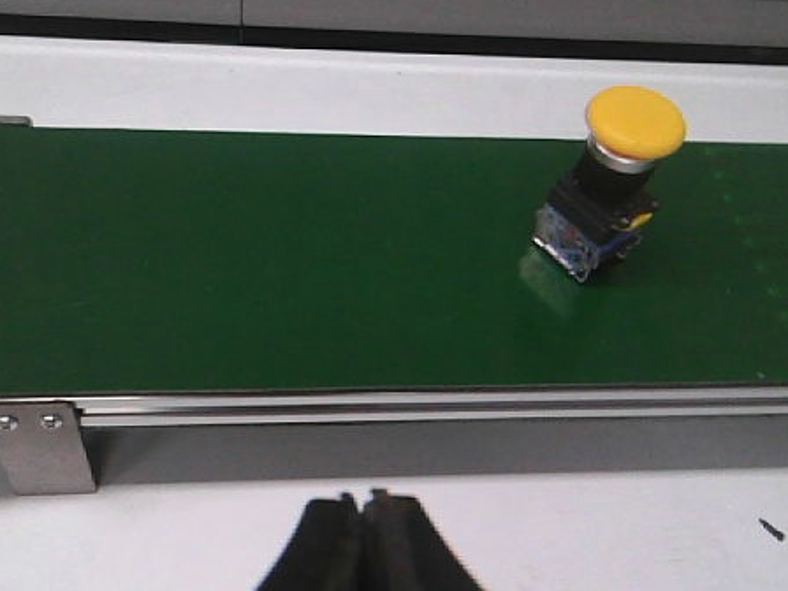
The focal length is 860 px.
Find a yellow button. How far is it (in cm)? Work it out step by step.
Location: (634, 122)
Opposite edges: (588, 123), (685, 123)
Apparent size = 685 − 588 = 97 px
Physical size ≈ 3.6 cm
Depth = focal length × physical size ÷ apparent size = 860 × 3.6 ÷ 97 = 31.9 cm
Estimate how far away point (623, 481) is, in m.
0.400
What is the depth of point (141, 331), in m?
0.336
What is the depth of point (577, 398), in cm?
34.3
